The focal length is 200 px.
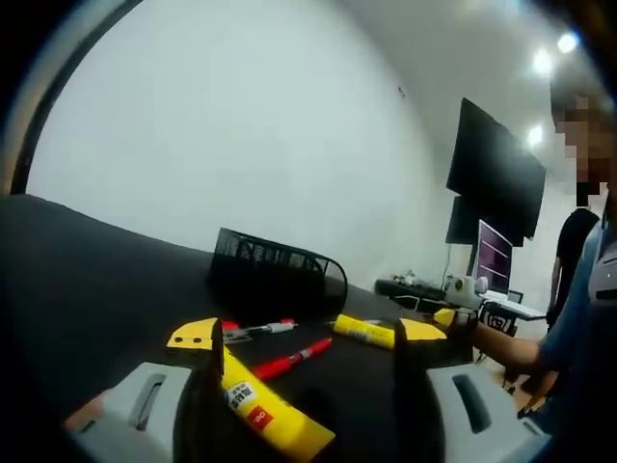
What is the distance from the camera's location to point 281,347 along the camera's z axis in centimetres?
19.3

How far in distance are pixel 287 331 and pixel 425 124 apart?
2.243 metres

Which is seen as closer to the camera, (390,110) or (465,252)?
(390,110)

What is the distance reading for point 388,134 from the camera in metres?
1.175

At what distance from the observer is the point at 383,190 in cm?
119.7

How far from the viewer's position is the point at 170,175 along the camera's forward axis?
0.450 metres

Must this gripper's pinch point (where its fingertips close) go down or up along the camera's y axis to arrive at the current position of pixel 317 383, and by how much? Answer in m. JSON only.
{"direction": "down", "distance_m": 0.083}

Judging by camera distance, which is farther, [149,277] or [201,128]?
[201,128]

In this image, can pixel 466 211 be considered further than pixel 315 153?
Yes

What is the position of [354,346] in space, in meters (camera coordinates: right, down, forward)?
(0.056, 0.154, 0.239)

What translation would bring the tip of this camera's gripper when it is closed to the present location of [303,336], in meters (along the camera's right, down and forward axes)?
(-0.010, 0.084, 0.115)

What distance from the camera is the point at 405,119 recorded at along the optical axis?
1341mm

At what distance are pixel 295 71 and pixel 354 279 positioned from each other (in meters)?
1.126

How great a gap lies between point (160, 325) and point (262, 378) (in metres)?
0.108

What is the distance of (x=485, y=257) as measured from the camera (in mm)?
515

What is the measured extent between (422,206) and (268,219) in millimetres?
1563

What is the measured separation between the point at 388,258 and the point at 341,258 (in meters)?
0.555

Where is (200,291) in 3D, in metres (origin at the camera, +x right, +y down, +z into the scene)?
(-0.168, 0.089, 0.262)

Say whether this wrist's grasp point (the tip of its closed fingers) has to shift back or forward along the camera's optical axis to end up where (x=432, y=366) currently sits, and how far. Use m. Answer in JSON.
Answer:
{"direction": "back", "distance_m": 0.067}

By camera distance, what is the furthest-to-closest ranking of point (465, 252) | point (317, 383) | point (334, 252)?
point (465, 252) → point (334, 252) → point (317, 383)

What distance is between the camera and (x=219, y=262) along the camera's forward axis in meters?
0.312

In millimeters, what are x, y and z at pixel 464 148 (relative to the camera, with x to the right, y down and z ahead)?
(519, -287, 514)

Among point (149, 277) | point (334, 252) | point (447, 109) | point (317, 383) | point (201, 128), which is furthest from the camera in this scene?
point (447, 109)

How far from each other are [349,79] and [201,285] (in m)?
1.150

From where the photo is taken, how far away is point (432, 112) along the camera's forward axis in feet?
5.381

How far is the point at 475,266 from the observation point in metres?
0.507

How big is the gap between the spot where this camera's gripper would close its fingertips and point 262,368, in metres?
0.071
